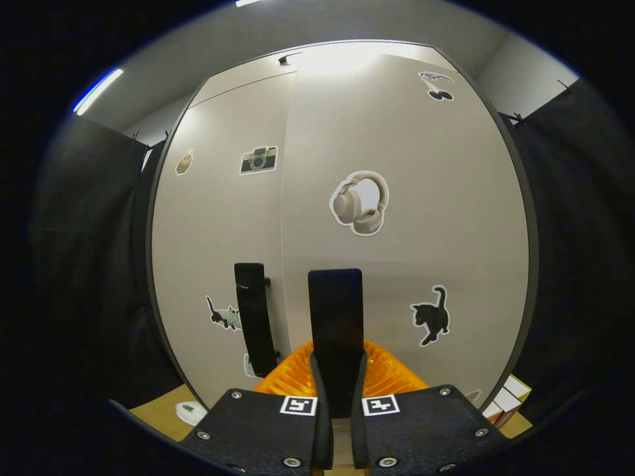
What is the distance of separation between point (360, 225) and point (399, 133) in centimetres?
11.9

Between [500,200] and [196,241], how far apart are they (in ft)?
1.177

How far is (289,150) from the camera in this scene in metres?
0.193

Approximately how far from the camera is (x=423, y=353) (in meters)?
0.152

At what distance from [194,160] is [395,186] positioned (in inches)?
11.16

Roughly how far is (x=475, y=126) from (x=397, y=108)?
0.103m

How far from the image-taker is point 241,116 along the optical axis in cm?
25.3

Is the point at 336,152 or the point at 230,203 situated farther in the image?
the point at 230,203

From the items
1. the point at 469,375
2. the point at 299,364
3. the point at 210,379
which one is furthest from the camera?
the point at 210,379

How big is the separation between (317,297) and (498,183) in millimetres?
224

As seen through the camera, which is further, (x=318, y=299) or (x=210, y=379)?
(x=210, y=379)

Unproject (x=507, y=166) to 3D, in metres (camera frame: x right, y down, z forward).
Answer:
(0.216, -0.098, 0.157)

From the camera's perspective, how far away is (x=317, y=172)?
18.5cm

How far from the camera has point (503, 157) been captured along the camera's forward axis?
0.520 ft

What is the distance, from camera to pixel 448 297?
15.6 centimetres

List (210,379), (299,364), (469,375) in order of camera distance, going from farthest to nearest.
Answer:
1. (210,379)
2. (469,375)
3. (299,364)

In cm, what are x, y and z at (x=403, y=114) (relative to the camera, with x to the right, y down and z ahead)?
(8.9, -15.7, 18.1)

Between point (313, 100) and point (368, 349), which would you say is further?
point (313, 100)

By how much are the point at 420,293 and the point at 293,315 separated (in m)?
0.112

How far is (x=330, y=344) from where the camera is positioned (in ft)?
0.376

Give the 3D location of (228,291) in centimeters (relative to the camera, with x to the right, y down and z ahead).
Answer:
(-10.5, 7.0, 22.4)

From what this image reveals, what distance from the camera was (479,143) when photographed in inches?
6.48

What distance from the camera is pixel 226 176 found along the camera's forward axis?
240mm
